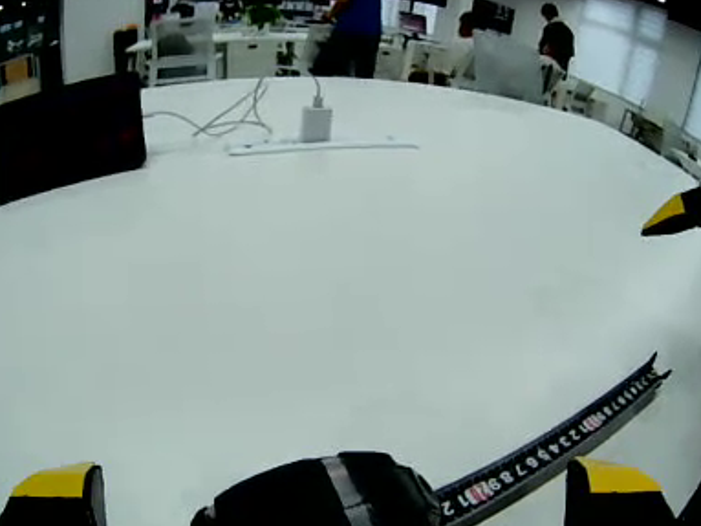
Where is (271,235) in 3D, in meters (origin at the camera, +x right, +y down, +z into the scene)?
(-0.071, -0.025, 0.345)

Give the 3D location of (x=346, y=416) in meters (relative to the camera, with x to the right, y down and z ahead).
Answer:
(-0.002, 0.086, 0.206)

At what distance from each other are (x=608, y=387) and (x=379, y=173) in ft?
1.20

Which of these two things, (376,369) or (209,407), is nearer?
(209,407)

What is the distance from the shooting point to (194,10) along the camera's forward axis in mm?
4437

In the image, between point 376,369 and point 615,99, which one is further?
point 615,99

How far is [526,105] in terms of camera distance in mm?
1277

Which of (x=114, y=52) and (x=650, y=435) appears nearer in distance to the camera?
(x=650, y=435)

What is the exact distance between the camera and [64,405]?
177 mm

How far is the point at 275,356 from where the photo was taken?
0.24 m

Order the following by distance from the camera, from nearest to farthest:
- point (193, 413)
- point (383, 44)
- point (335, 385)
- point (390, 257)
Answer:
point (193, 413) < point (335, 385) < point (390, 257) < point (383, 44)

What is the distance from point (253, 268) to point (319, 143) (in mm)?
301

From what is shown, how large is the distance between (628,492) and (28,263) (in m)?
0.43

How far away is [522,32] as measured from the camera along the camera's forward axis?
5.17m

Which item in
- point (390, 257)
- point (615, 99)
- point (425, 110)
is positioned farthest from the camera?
point (615, 99)

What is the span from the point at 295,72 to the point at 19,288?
11.221 feet

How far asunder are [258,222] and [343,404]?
206 mm

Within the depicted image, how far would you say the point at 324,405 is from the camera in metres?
0.21

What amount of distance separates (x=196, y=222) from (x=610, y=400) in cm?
37.9

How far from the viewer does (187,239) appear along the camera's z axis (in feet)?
1.07

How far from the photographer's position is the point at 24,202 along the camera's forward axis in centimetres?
35.9

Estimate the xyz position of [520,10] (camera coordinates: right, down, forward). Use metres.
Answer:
(2.879, -4.344, 5.173)

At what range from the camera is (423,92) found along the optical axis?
107.1cm
